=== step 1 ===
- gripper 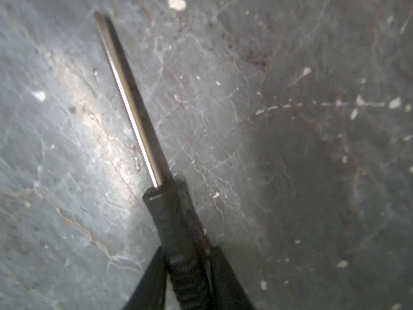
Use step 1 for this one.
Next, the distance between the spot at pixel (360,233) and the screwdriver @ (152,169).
Around 11.9 centimeters, point to point.

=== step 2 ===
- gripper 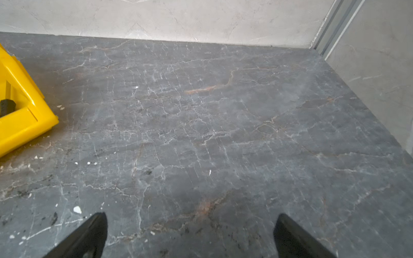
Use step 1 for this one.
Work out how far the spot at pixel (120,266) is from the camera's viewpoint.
The spot at pixel (120,266) sits about 9.3 centimeters away.

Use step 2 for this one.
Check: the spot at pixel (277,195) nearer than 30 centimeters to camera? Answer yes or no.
yes

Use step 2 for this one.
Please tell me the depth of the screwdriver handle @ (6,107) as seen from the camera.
I'd say 19.3 centimeters.

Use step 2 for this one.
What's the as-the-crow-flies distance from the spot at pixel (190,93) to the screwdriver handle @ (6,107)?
23.5 centimeters or so.

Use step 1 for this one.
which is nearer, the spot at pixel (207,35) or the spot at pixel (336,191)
Looks like the spot at pixel (207,35).

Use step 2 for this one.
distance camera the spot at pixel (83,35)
The depth is 37.2 centimeters.

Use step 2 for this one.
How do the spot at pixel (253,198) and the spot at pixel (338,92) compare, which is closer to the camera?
Looks like the spot at pixel (253,198).

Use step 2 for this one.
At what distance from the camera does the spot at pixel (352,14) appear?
That's 35.7 centimeters.

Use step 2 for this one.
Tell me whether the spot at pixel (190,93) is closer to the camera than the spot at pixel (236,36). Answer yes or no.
yes

